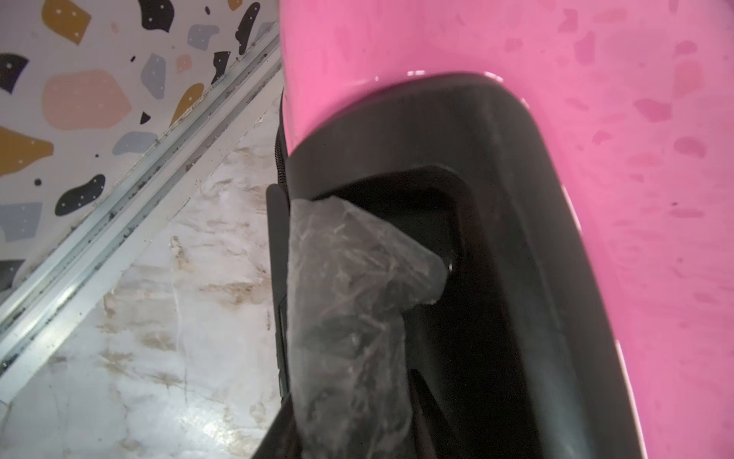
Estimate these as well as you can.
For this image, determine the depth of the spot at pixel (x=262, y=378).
9.2 inches
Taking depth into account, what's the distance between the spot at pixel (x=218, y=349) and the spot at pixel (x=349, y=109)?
9.4 inches
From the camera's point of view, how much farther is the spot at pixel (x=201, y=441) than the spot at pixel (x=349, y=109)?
5.7 inches
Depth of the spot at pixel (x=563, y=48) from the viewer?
2.7 inches
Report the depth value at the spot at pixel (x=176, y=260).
9.2 inches
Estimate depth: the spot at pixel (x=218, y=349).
9.0 inches
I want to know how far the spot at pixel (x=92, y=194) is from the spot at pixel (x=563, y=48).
14.8 inches
